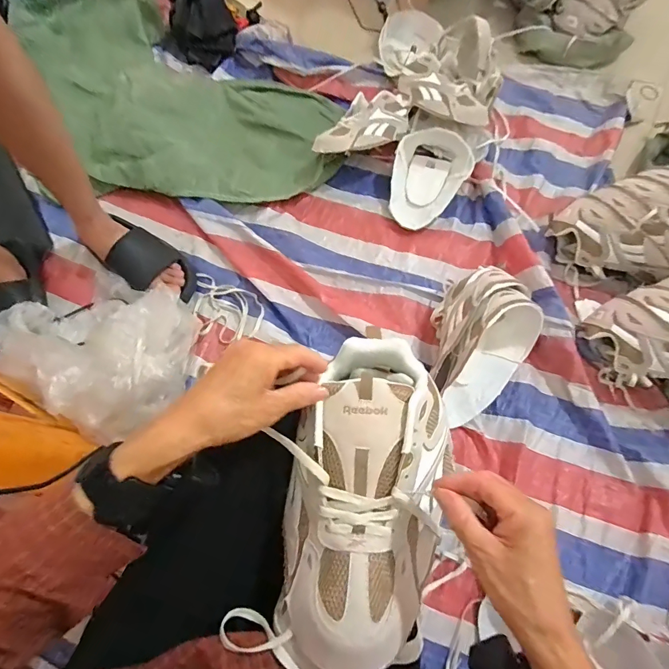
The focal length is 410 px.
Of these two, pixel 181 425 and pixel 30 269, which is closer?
pixel 181 425

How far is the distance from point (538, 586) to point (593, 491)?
57.5 centimetres

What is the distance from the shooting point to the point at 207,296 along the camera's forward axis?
2.759 ft

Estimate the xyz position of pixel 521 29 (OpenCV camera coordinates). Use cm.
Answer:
(50.6, -82.0, 115.3)

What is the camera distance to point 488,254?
89.0 cm

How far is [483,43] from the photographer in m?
0.896

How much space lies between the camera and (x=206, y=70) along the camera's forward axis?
109.8cm

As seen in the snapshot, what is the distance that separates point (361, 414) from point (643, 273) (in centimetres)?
78.1

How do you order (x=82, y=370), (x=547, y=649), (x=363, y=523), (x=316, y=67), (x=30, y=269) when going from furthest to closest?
(x=316, y=67) → (x=30, y=269) → (x=82, y=370) → (x=363, y=523) → (x=547, y=649)

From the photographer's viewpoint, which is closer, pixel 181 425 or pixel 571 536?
pixel 181 425

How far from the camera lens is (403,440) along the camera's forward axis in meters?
0.342

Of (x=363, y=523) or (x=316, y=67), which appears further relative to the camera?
(x=316, y=67)

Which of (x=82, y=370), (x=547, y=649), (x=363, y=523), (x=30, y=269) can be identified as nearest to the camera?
(x=547, y=649)

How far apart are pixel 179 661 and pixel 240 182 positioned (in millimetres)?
870

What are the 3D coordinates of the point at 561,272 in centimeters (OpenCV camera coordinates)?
(47.7, -12.7, 86.9)

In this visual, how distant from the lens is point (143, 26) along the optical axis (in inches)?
41.81

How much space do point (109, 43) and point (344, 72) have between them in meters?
0.591

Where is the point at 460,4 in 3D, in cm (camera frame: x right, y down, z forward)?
(36.8, -95.9, 125.1)

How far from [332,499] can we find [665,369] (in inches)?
26.27

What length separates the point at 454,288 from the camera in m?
0.777

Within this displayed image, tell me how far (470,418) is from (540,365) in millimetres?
189

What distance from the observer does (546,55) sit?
110.5 centimetres

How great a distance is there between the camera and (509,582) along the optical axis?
0.252 meters
